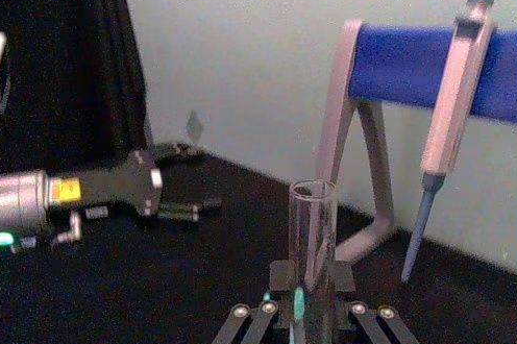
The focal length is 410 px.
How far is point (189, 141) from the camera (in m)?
0.907
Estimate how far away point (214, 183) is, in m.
0.708
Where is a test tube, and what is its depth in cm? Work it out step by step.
Pixel: (313, 293)
Edge pixels: (294, 267), (331, 268)
Span in the image = sqrt((331 - 294)**2 + (268 - 267)**2) = 37 px
True span ~ 1.3 cm
Depth = focal length * true span / span in the image = 410 * 1.3 / 37 = 14.4 cm
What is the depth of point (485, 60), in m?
0.311
